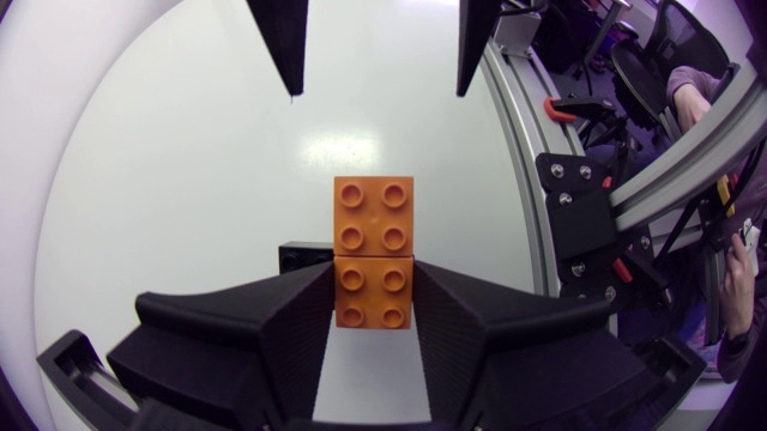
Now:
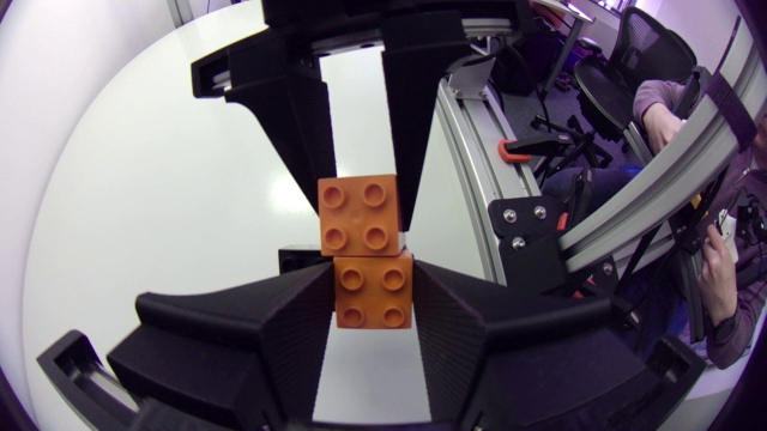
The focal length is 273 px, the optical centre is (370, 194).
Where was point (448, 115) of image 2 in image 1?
[494, 68]
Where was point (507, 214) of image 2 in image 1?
[554, 169]
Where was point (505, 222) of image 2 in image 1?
[552, 176]
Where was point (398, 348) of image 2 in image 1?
hidden
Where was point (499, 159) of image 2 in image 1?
[545, 115]
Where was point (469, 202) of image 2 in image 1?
[514, 156]
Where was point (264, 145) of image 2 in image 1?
hidden
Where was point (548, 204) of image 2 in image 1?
[593, 165]
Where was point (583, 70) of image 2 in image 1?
[619, 53]
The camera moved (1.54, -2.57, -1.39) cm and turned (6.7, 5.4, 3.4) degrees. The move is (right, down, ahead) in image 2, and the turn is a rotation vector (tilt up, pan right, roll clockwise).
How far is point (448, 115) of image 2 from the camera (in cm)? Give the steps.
Same point in image 1: (494, 68)
Lens distortion: too large to triangulate
Depth ≈ 32.0 cm
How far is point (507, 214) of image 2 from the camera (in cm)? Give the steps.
Same point in image 1: (554, 169)
Lens distortion: too large to triangulate
Depth ≈ 23.2 cm
